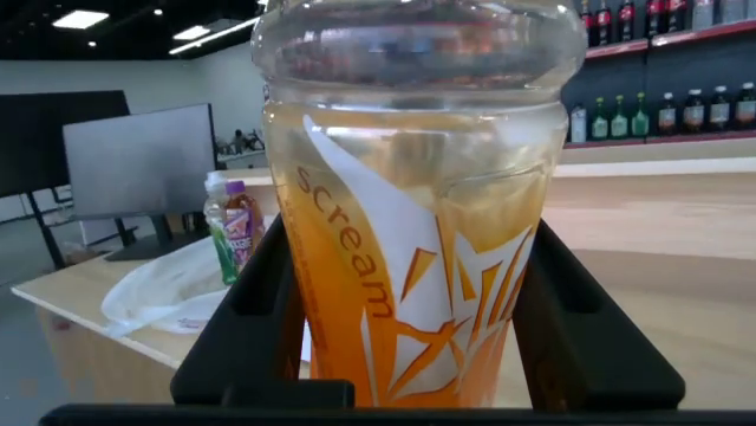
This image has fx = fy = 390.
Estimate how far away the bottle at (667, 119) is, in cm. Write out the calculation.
Real span: about 20.0 cm
Endpoints: (667, 92), (667, 135)
Apparent span = 135 - 92 = 43 px
Depth = focal length * real span / apparent span = 390 * 20.0 / 43 = 181.4 cm
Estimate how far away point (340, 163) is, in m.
0.069
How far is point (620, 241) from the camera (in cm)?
63.3
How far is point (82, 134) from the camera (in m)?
1.182
